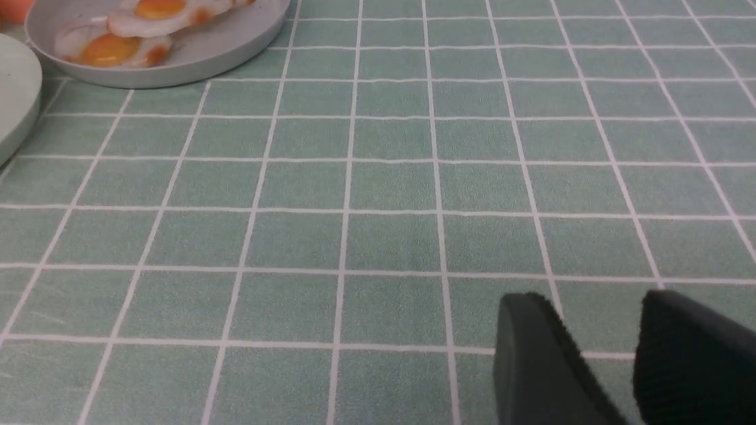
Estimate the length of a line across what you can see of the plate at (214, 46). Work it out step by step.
True span ≈ 18.3 cm
Edge pixels: (27, 35), (290, 0)
Span in the image = sqrt((290 - 27)^2 + (35 - 0)^2) = 265 px
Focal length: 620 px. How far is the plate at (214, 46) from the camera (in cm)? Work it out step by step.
Depth = focal length * true span / span in the image = 620 * 18.3 / 265 = 42.8 cm
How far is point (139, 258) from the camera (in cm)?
30.0
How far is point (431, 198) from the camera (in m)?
0.323
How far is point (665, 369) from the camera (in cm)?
10.1
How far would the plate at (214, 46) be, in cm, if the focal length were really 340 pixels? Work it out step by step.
Depth = focal length * true span / span in the image = 340 * 18.3 / 265 = 23.5 cm
